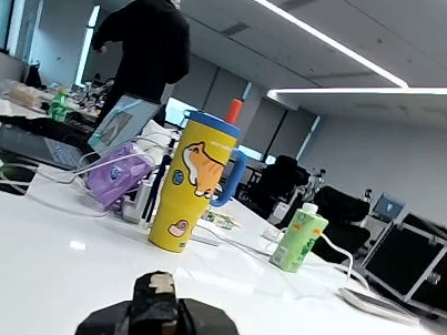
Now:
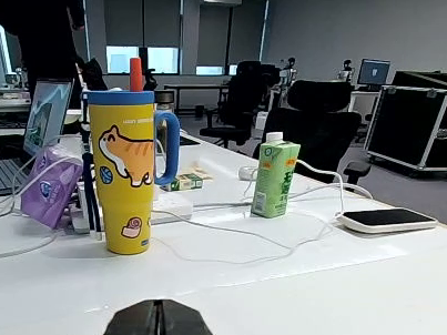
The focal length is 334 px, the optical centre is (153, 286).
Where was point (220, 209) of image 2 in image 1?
[245, 249]
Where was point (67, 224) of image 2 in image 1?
[116, 210]
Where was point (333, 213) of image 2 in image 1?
[335, 288]
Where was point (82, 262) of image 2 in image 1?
[128, 239]
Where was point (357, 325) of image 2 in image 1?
out of view
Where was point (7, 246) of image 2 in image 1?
[66, 204]
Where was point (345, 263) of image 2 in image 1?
[340, 322]
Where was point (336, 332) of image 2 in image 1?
out of view
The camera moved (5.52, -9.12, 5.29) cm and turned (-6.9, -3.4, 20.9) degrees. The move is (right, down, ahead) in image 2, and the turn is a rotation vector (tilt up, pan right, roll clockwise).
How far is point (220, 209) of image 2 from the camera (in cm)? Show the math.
Match in image 1: (245, 249)
Lens distortion: small
Corrected for the turn = (245, 249) rotated by (6.9, 3.4, -20.9) degrees = (241, 172)
Shift in y = 172 − 209 = -37 px
Pixels from centre = 172 − 286 = -114 px
Depth = (focal length × move down − pixels from centre × move ahead) ÷ shift = (334 × (-9.12) − (-114) × 5.29) ÷ (-37) = (-3046.08 − (-603.06)) ÷ (-37) = -2443.02 ÷ (-37) = 66.0 cm
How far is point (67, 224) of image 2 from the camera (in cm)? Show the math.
Match in image 1: (116, 210)
Lens distortion: small
Corrected for the turn = (116, 210) rotated by (6.9, 3.4, -20.9) degrees = (102, 183)
Shift in y = 183 − 224 = -41 px
Pixels from centre = 183 − 286 = -103 px
Depth = (focal length × move down − pixels from centre × move ahead) ÷ shift = (334 × (-9.12) − (-103) × 5.29) ÷ (-41) = (-3046.08 − (-544.87)) ÷ (-41) = -2501.21 ÷ (-41) = 61.0 cm
